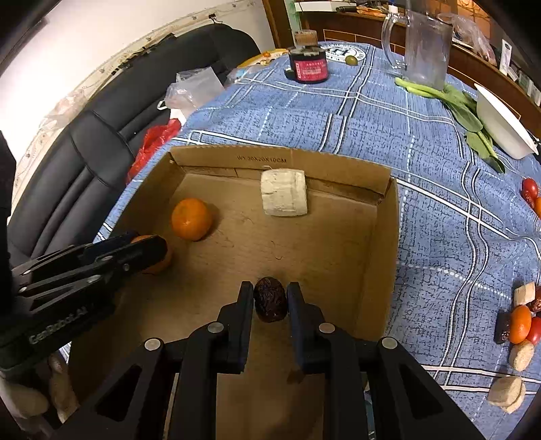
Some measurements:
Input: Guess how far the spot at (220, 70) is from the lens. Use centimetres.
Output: 77.8
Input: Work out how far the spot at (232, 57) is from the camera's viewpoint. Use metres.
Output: 0.769
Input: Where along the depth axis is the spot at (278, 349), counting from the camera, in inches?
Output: 4.6
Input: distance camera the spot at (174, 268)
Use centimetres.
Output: 15.9
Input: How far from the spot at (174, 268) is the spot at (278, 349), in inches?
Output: 4.1
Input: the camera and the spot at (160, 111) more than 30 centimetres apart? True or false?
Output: True.
